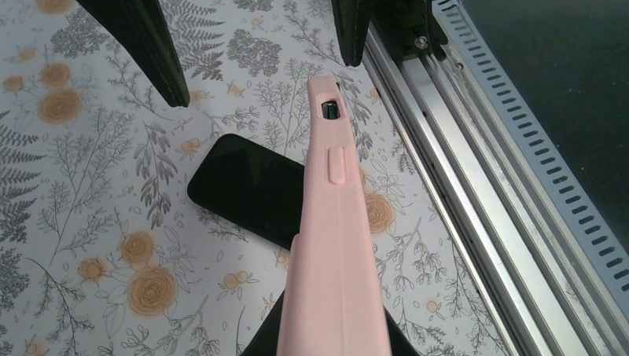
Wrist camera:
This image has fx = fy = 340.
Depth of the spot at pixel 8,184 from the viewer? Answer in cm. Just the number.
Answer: 31.4
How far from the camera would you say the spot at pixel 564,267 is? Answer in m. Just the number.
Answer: 0.303
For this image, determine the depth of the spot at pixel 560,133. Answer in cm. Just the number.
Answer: 35.7
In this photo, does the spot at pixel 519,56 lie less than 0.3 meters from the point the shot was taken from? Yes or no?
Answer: no
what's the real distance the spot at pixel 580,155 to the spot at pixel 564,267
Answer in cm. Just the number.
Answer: 12.5
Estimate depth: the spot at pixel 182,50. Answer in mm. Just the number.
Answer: 380
